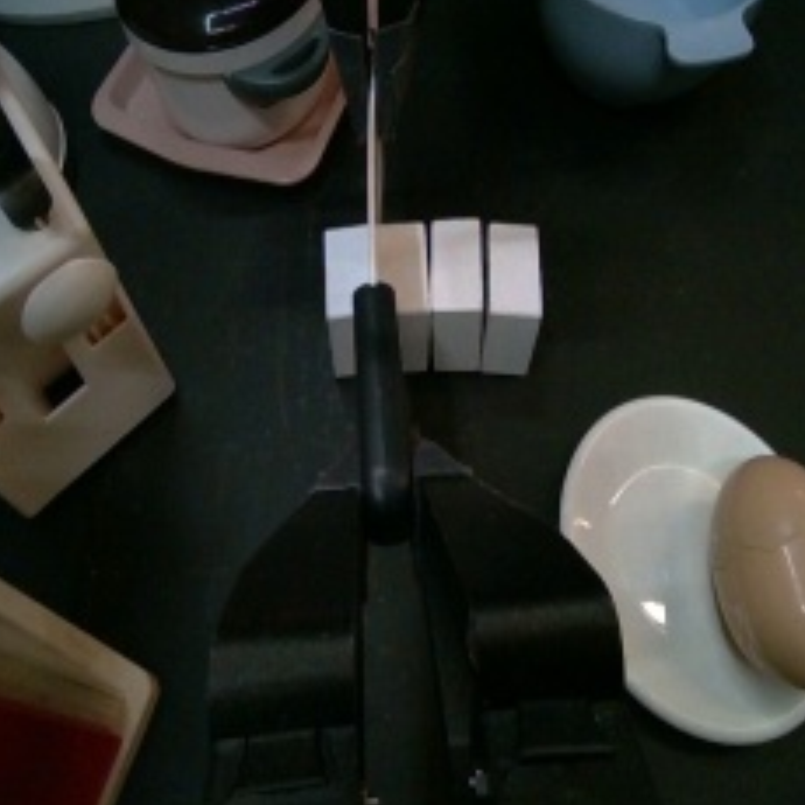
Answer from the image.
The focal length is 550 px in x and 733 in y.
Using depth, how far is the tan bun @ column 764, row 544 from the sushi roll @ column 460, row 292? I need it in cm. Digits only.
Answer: 11.0
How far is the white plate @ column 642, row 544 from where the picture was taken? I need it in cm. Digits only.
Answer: 18.8
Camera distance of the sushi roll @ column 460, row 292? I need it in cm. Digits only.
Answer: 19.8
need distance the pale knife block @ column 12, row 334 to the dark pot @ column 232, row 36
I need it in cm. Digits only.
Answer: 13.2
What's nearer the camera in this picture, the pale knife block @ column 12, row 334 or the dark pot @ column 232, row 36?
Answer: pale knife block
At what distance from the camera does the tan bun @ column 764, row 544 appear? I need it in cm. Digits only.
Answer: 15.9
